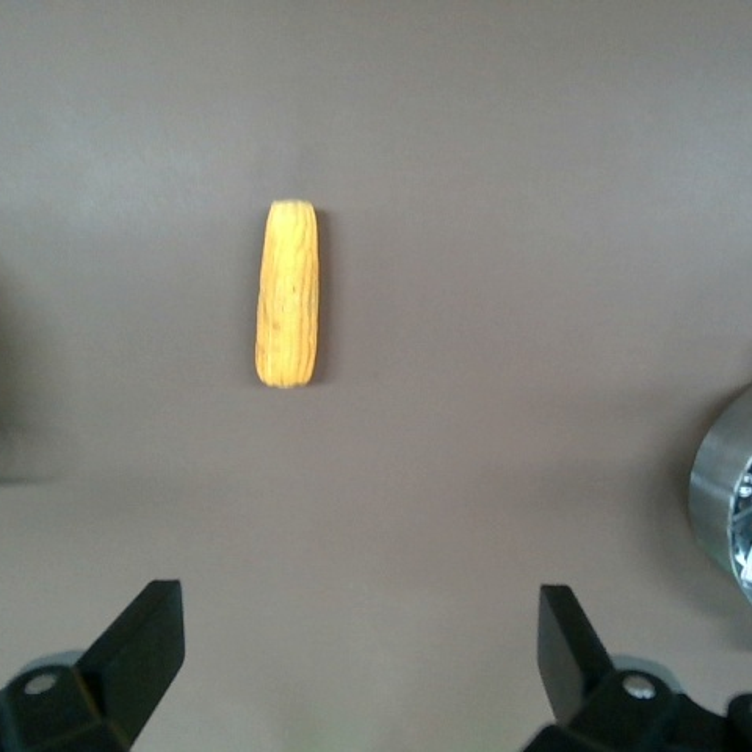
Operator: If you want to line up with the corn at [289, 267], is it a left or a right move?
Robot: Left.
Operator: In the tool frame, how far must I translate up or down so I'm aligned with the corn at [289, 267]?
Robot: 11.1 centimetres up.
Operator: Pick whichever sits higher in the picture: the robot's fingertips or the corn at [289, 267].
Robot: The corn at [289, 267].
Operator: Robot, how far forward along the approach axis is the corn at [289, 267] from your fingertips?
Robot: 34.4 centimetres.
